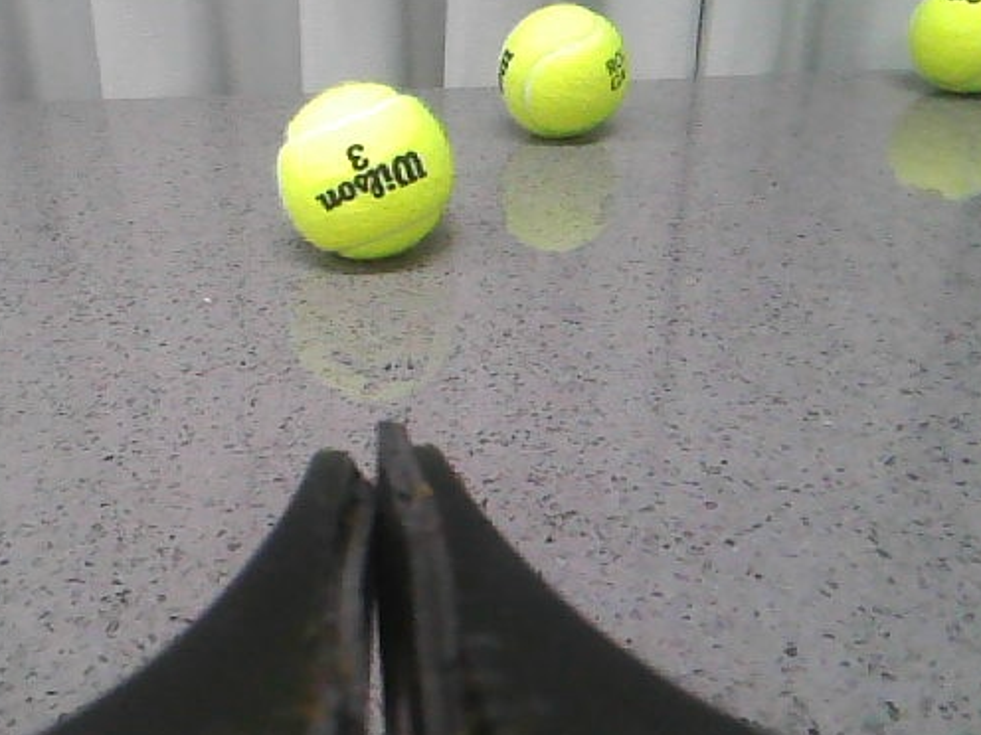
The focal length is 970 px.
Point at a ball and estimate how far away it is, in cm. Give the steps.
Position in the image: (366, 157)
Endpoints: (277, 170), (453, 170)
Apparent span = 453 − 277 = 176 px
Physical span ≈ 6.8 cm
Distance from the camera = focal length × physical span ÷ apparent span = 970 × 6.8 ÷ 176 = 37.5 cm
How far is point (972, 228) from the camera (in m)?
0.385
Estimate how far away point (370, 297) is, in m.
0.362
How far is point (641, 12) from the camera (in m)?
0.637
